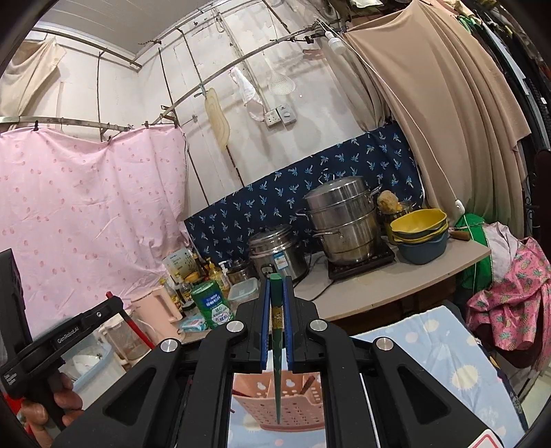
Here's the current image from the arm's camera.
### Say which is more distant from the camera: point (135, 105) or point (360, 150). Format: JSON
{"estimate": "point (135, 105)"}

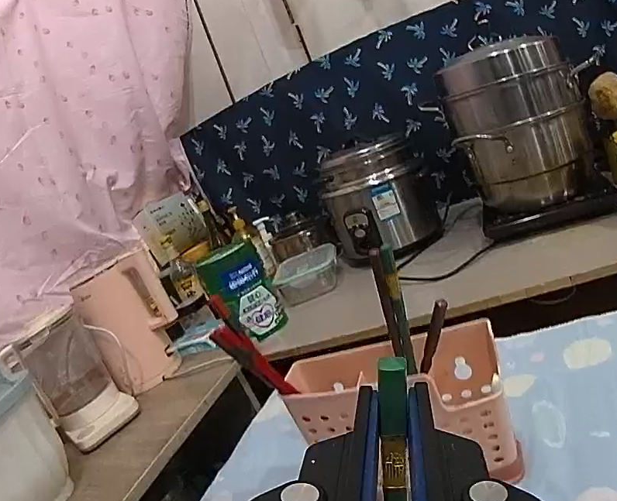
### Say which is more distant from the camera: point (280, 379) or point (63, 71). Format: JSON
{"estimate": "point (63, 71)"}

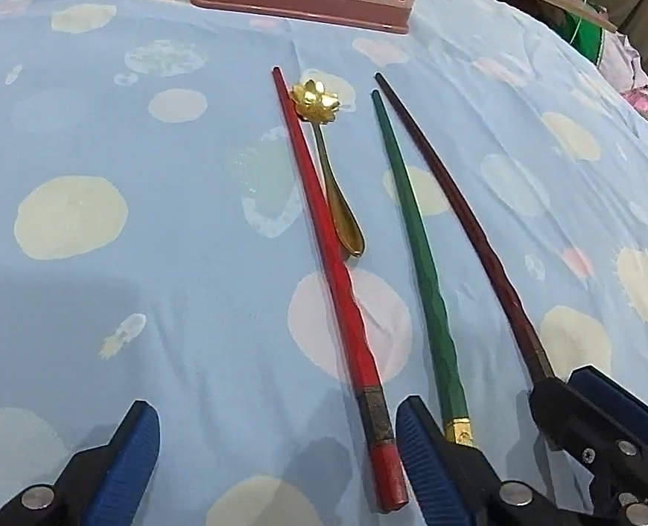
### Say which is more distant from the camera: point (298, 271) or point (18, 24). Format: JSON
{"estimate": "point (18, 24)"}

